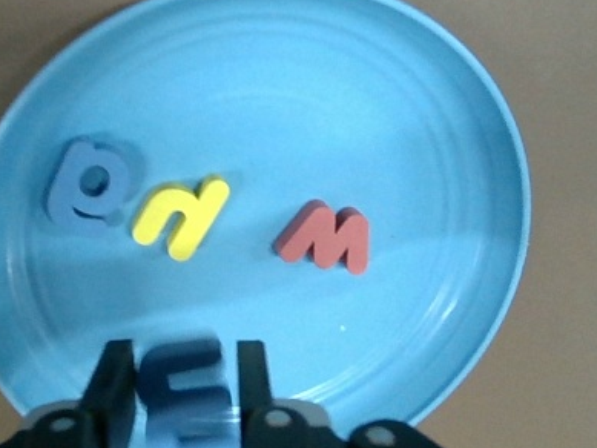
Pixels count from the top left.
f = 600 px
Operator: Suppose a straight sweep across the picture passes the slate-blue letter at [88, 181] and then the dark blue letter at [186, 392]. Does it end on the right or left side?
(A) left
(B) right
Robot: (B) right
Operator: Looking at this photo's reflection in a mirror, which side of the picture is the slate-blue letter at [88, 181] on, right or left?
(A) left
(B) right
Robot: (B) right
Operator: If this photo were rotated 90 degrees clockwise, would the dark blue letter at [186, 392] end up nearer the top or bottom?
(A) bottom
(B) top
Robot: (B) top
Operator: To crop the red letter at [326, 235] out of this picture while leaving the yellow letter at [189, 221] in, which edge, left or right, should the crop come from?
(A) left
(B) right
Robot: (B) right
